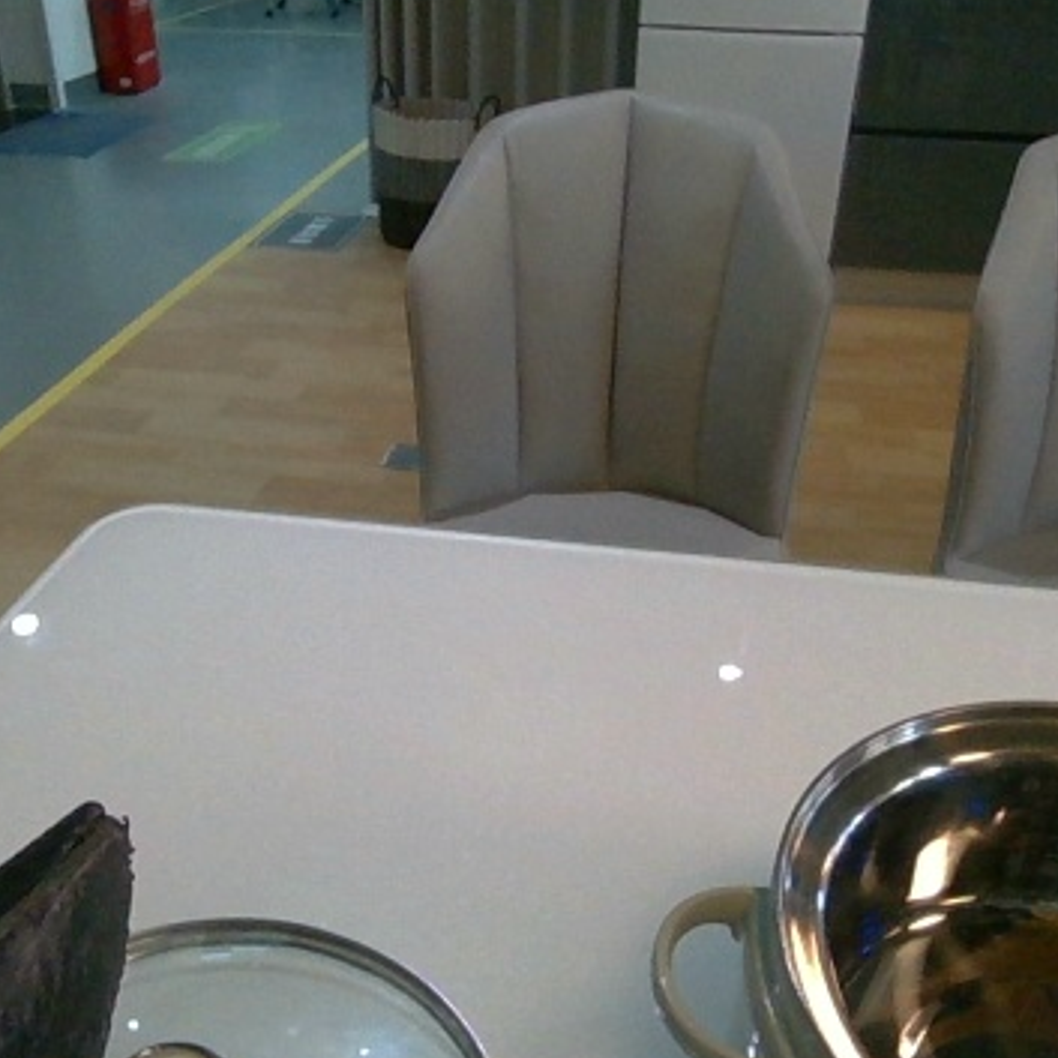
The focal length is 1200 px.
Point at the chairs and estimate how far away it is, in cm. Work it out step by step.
Location: (618, 325)
Edges: (410, 295), (821, 341)
Apparent size = sqrt((821 - 410)^2 + (341 - 295)^2) = 414 px
Actual size ≈ 46.0 cm
Distance = focal length * actual size / apparent size = 1200 * 46.0 / 414 = 133.3 cm
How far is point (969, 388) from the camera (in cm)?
132.8
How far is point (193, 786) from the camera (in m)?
0.631
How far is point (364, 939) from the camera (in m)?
0.540
